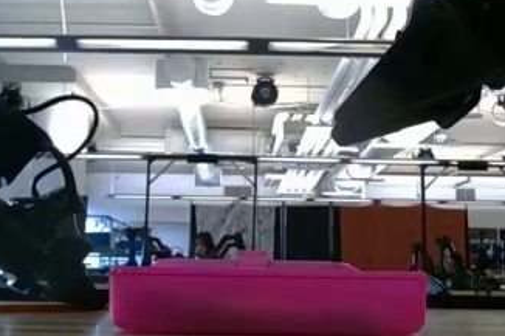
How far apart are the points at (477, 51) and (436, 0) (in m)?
0.031
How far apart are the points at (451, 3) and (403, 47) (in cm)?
2.9
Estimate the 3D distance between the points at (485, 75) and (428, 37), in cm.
3.3
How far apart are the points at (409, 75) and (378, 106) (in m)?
0.020
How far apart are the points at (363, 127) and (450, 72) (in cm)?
5.7
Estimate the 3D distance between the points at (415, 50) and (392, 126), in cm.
4.8
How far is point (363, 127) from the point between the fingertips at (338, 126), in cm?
1.8
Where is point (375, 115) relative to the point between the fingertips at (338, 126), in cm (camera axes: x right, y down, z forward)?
1.5, -0.1, -2.1
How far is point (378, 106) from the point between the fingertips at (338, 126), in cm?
2.8
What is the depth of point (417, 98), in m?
0.250
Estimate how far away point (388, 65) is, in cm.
25.4
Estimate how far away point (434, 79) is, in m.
0.246
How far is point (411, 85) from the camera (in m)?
0.251
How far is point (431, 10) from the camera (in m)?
0.243
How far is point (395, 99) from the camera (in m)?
0.254
